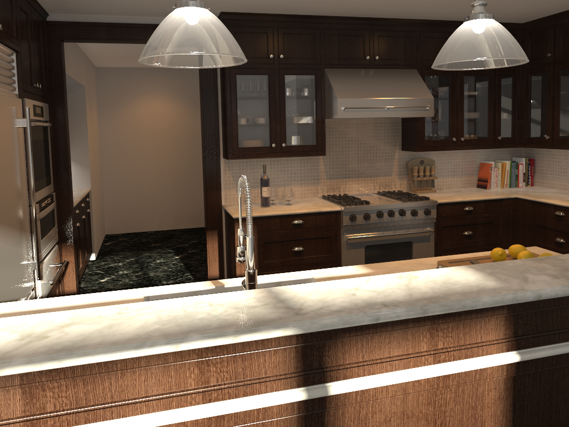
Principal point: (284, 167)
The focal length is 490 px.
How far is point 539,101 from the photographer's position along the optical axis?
15.7ft

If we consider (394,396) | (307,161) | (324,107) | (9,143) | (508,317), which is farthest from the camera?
(307,161)

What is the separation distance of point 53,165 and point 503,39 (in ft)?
11.8

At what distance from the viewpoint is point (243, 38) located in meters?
4.23

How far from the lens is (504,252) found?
2346 millimetres

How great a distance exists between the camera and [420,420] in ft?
4.73

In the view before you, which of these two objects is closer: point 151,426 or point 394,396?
point 151,426

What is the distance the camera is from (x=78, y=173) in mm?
6076

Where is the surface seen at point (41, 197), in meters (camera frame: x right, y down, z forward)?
(-1.75, 0.22, 3.52)

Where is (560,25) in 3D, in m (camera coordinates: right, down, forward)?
(2.54, -1.30, 4.50)

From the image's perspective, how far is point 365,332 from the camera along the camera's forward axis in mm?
1361

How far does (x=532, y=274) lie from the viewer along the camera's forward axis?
165 centimetres

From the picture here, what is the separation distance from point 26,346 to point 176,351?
0.36 m

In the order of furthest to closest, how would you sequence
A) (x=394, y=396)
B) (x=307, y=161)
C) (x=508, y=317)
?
(x=307, y=161)
(x=508, y=317)
(x=394, y=396)

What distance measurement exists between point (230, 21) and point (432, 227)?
2.56 metres

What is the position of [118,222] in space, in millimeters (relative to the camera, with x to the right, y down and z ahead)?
(-2612, 875, 7727)

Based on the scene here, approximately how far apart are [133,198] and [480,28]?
6.91 metres

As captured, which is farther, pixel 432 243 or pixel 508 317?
pixel 432 243

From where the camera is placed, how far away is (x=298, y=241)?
4170 mm

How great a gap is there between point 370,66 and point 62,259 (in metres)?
3.24

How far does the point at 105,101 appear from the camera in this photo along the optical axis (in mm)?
7554

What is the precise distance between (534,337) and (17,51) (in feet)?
10.5

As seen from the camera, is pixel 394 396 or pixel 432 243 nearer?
pixel 394 396
